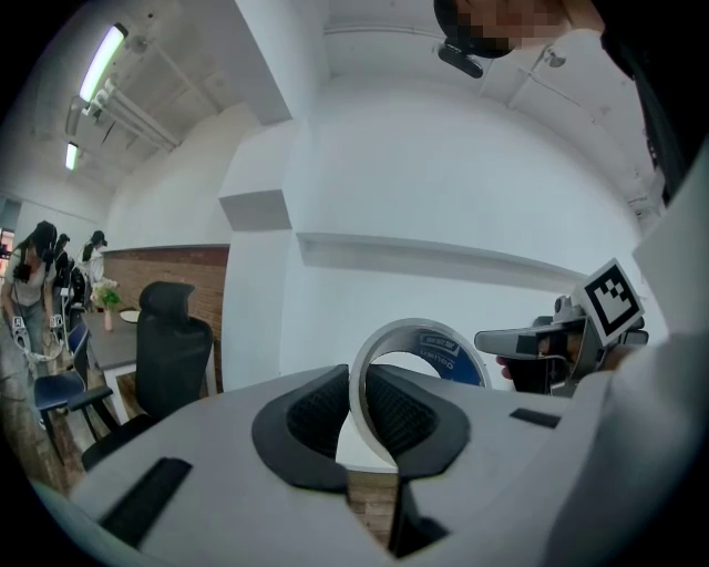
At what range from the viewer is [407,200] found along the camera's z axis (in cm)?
76.8

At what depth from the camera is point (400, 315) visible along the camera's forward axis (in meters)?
0.891

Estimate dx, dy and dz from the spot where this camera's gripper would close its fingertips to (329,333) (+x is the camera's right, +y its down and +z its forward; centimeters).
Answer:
(-15.5, 23.6, 80.6)

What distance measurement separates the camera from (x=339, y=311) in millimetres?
921

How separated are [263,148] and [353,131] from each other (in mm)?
558

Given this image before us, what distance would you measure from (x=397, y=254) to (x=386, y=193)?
13.13 inches

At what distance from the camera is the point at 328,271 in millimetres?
946

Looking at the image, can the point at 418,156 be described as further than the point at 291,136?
Yes

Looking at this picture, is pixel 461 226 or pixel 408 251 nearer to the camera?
pixel 461 226

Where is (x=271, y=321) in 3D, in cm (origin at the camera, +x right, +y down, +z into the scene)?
(-40.7, 19.0, 75.5)

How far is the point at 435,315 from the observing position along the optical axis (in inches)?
34.36

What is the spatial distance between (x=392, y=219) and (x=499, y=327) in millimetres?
912

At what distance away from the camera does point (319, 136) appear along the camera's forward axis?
849mm

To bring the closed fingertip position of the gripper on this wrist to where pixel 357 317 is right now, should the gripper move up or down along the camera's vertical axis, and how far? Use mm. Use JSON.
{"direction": "down", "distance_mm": 138}

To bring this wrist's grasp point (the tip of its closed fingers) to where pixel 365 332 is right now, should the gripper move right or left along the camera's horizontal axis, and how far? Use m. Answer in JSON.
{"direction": "right", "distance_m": 0.044}

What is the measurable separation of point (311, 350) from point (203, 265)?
3.657ft

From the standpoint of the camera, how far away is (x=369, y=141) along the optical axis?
817 millimetres

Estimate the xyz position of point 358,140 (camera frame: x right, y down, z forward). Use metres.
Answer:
(0.017, -0.859, 0.824)

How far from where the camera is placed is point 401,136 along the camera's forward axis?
2.637ft

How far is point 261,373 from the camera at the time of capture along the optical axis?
2.418 ft

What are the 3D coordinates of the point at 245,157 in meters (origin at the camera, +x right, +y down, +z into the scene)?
(-0.599, -0.682, 0.685)

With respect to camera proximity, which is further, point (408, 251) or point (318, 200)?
point (408, 251)

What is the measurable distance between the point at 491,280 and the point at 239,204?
146.8 cm

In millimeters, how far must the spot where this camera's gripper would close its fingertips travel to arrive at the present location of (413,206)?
833

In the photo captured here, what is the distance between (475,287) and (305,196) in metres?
1.093
